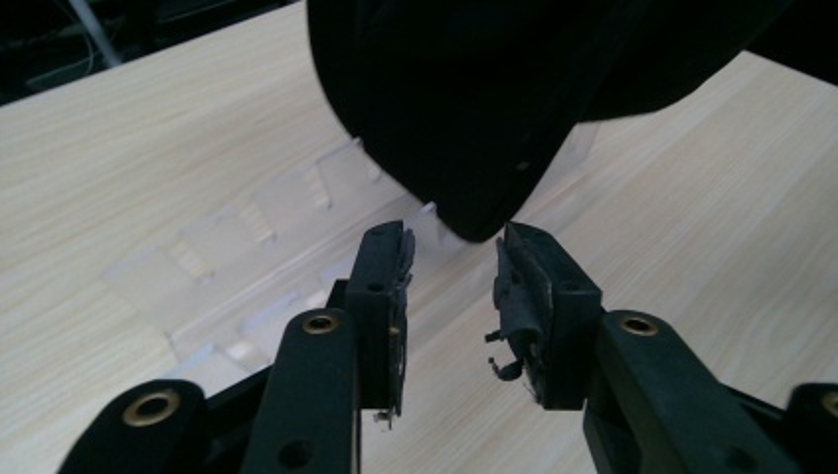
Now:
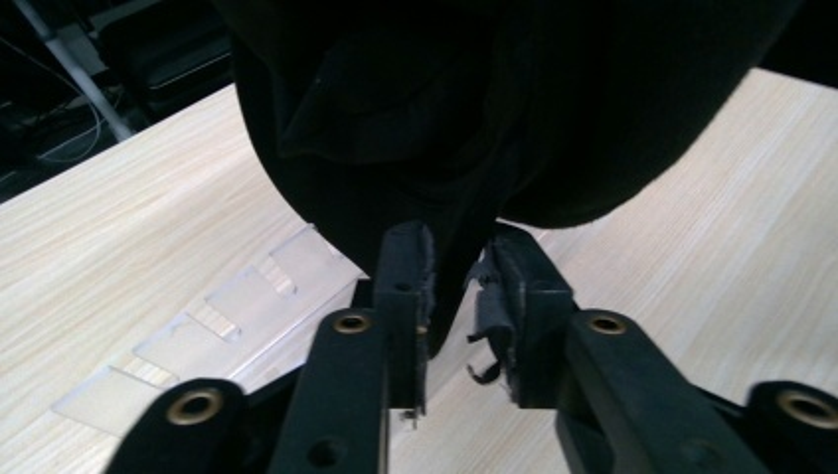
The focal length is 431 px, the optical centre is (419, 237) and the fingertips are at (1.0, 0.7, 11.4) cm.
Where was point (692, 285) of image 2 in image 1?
[703, 244]
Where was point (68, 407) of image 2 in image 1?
[115, 279]
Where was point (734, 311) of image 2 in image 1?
[738, 271]
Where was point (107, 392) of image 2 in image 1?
[152, 272]
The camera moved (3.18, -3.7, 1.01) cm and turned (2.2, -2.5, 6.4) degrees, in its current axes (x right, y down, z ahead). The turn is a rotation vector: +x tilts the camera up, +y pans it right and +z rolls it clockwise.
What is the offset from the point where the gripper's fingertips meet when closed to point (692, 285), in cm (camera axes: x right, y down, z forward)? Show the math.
In image 1: (703, 244)
Lens distortion: small
Corrected for the turn = (703, 244) rotated by (-2.2, 2.5, -6.4) degrees = (731, 227)
Shift in y = 227 − 285 = -58 px
Pixels from centre = 227 − 237 = -10 px
Depth = (focal length × move down − pixels from centre × move ahead) / shift = (431 × (-3.7) − (-10) × 1.01) / (-58) = (-1594.7 − (-10.1)) / (-58) = -1584.6 / (-58) = 27.3 cm
Right of the camera ≈ 17.5 cm
Down from the camera ≈ 3.1 cm
From the fingertips = (right, down, depth) − fingertips = (17.5, 3.1, 27.3) − (1.0, 0.7, 11.4) = (16.5, 2.4, 15.9) cm
Between the fingers? no
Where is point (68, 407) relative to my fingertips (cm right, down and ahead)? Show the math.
In image 1: (115, 279)
Lens distortion: small
Corrected for the turn = (115, 279) rotated by (-2.2, 2.5, -6.4) degrees = (148, 326)
Shift in y = 326 − 407 = -81 px
Pixels from centre = 326 − 237 = 89 px
Depth = (focal length × move down − pixels from centre × move ahead) / shift = (431 × (-3.7) − 89 × 1.01) / (-81) = (-1594.7 − 89.89) / (-81) = -1684.59 / (-81) = 20.8 cm
Right of the camera ≈ -17.2 cm
Down from the camera ≈ 8.3 cm
From the fingertips = (right, down, depth) − fingertips = (-17.2, 8.3, 20.8) − (1.0, 0.7, 11.4) = (-18.2, 7.6, 9.4) cm
Between the fingers? no
